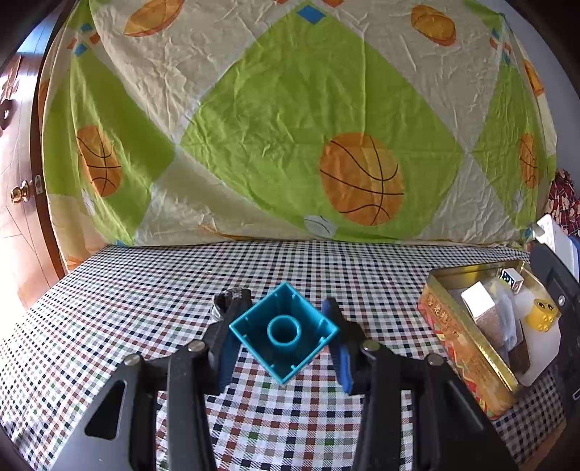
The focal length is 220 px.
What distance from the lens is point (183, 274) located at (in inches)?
12.81

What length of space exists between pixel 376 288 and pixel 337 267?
2.95 inches

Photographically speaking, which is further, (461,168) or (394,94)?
(461,168)

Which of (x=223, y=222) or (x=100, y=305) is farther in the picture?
(x=223, y=222)

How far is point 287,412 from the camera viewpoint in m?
0.138

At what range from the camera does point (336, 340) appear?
0.280ft

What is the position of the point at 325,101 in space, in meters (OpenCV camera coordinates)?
(0.065, -0.225, 0.284)

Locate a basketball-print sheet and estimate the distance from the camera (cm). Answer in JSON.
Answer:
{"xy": [290, 126], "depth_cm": 30.4}

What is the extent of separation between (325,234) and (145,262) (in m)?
0.346

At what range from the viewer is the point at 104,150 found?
11.91 inches

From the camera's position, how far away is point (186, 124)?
303 millimetres

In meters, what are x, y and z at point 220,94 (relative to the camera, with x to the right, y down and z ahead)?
(-0.098, -0.240, 0.278)

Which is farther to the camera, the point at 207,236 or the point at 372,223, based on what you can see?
the point at 207,236

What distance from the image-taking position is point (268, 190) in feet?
1.186

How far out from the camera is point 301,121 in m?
0.299

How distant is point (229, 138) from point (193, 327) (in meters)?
0.279

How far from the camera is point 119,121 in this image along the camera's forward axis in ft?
0.945

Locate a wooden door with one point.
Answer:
(18, 180)

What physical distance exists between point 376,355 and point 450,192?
42.4cm

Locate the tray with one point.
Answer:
[467, 326]

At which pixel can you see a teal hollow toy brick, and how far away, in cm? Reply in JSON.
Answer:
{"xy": [284, 332], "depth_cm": 9.3}

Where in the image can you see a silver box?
(482, 308)
